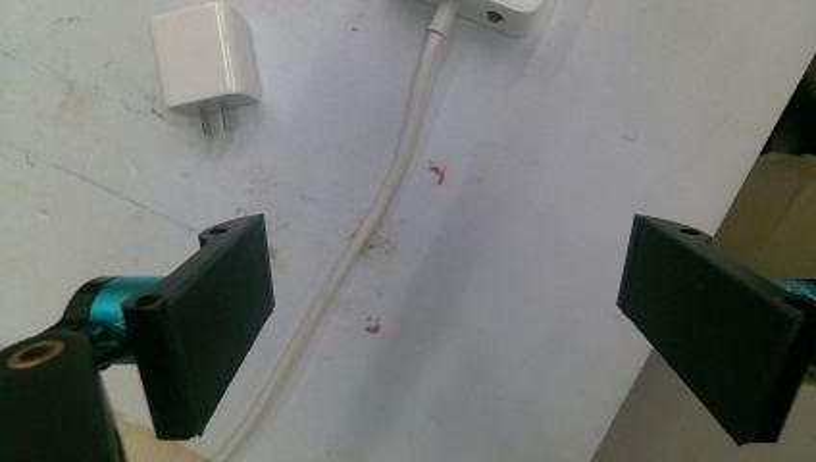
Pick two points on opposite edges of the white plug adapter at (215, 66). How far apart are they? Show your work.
Real span: about 4.9 cm
Opposite edges: (160, 78), (252, 59)
Span in pixels = sqrt((252 - 160)^2 + (78 - 59)^2) = 94 px
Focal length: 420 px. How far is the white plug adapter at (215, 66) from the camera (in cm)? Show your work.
Distance = focal length * real span / span in pixels = 420 * 4.9 / 94 = 21.9 cm
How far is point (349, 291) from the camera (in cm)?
24.4
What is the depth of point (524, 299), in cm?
23.2
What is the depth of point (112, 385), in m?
0.269
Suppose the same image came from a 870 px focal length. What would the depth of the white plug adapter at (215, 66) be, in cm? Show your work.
Distance = focal length * real span / span in pixels = 870 * 4.9 / 94 = 45.4 cm
